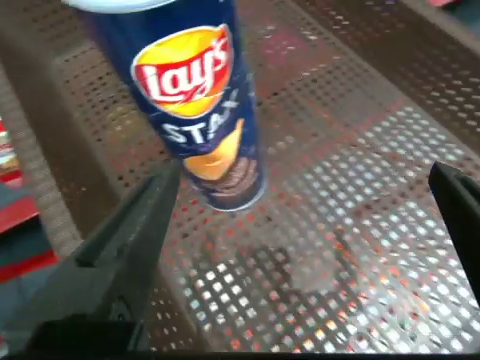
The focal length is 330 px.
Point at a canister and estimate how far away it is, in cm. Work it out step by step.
Location: (200, 111)
Edge pixels: (144, 111), (240, 42)
Apparent span = sqrt((240 - 144)^2 + (111 - 42)^2) = 118 px
Actual span ≈ 5.9 cm
Depth = focal length * actual span / apparent span = 330 * 5.9 / 118 = 16.5 cm
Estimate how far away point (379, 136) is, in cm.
30.8
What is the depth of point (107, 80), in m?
0.348
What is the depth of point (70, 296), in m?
0.065
